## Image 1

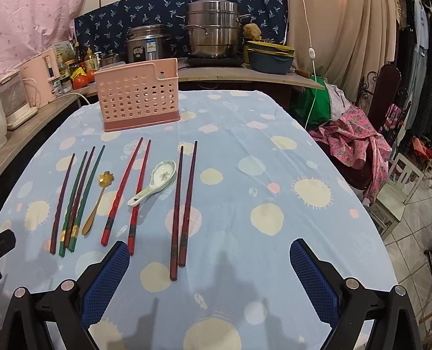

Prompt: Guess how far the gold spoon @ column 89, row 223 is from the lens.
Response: 0.224 metres

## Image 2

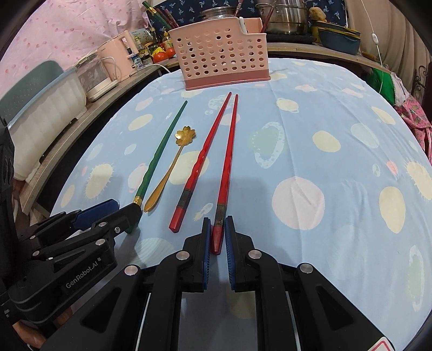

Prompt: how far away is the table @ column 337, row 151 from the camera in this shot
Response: 0.143 metres

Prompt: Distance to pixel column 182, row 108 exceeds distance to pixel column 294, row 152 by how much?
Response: 0.109 metres

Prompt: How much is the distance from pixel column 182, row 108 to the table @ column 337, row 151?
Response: 0.241 metres

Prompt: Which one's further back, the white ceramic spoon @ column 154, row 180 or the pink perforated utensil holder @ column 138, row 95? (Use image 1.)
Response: The pink perforated utensil holder

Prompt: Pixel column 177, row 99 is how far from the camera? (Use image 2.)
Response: 0.295 metres

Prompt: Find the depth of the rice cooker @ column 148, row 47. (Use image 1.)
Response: 0.851 metres

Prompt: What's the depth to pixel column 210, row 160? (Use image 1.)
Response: 0.333 metres

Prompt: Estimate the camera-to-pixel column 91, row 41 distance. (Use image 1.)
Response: 0.968 metres

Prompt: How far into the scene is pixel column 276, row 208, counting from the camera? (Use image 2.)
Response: 0.126 metres

